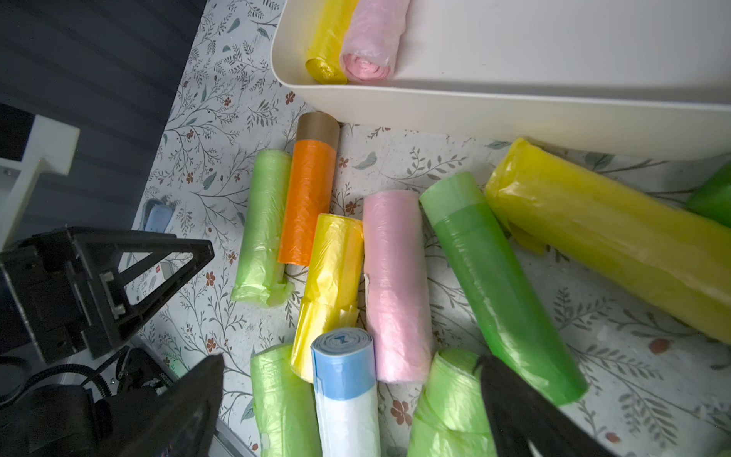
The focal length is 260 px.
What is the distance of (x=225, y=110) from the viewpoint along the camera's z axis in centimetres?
38.6

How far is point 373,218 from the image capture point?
0.685 feet

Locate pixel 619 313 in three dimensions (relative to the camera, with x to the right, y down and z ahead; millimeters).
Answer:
(166, 52, 180)

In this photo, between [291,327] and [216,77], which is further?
[216,77]

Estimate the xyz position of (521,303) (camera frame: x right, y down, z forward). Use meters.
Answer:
(0.097, 0.043, 0.168)

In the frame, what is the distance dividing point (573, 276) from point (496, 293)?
0.065 metres

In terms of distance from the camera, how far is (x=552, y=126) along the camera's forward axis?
0.554ft

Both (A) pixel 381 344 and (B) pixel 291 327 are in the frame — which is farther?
(B) pixel 291 327

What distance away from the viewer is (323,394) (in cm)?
18.1

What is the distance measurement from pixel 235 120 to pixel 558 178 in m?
0.393

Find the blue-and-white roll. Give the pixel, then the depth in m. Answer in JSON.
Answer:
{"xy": [345, 380], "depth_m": 0.176}

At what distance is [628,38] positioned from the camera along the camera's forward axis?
19.9 centimetres

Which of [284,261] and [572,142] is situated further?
[284,261]

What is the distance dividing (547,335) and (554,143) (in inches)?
4.78

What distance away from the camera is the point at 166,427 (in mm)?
67

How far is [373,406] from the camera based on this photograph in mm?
188

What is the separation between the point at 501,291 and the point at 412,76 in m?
0.207

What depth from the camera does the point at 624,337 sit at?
177 mm
